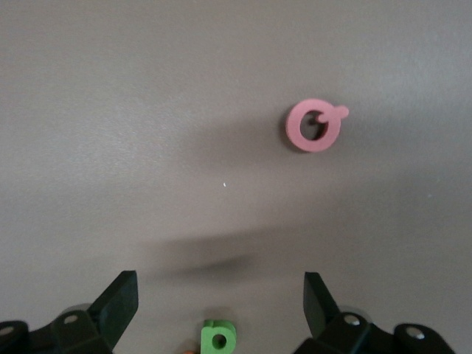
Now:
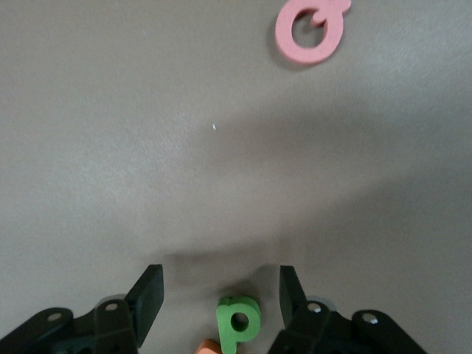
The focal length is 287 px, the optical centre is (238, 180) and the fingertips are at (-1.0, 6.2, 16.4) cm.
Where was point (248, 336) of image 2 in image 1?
[224, 353]
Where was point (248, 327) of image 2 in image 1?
[225, 346]
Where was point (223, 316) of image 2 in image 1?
[206, 336]
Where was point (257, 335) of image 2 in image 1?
[231, 353]
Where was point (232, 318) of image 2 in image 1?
[213, 338]
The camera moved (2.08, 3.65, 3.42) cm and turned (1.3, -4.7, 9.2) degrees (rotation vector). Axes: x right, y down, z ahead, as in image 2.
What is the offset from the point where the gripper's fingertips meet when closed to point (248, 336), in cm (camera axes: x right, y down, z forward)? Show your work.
Same point in image 1: (224, 353)
Lens distortion: small
Without the rotation = (224, 353) rotated by (-1.3, 4.7, -9.2) degrees = (276, 361)
Parallax in x = 276 - 248 = 28 px
Pixels from centre = 276 - 238 = 38 px
Depth = (focal length * move right - pixels from centre * move ahead) / parallax = (287 * 2.08 - 38 * 3.42) / 28 = (596.96 - 129.96) / 28 = 467 / 28 = 16.7 cm
Right of the camera = (x - centre x) * depth / focal length = (248 - 238) * 16.7 / 287 = 0.6 cm
Down from the camera = (y - centre y) * depth / focal length = (336 - 180) * 16.7 / 287 = 9.1 cm
Offset = (right, down, depth) - fingertips = (0.6, 9.1, 16.7) - (-1.0, 6.2, 16.4) = (1.6, 2.9, 0.3) cm
Would closing now pinch that exact spot? no
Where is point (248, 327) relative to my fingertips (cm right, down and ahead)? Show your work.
Same point in image 1: (225, 346)
Lens distortion: small
Without the rotation = (225, 346) rotated by (-1.3, 4.7, -9.2) degrees = (276, 353)
Parallax in x = 276 - 248 = 28 px
Pixels from centre = 276 - 238 = 38 px
Depth = (focal length * move right - pixels from centre * move ahead) / parallax = (287 * 2.08 - 38 * 3.42) / 28 = (596.96 - 129.96) / 28 = 467 / 28 = 16.7 cm
Right of the camera = (x - centre x) * depth / focal length = (248 - 238) * 16.7 / 287 = 0.6 cm
Down from the camera = (y - centre y) * depth / focal length = (327 - 180) * 16.7 / 287 = 8.6 cm
Offset = (right, down, depth) - fingertips = (0.6, 8.6, 16.7) - (-1.0, 6.2, 16.4) = (1.6, 2.4, 0.3) cm
Would closing now pinch that exact spot? no
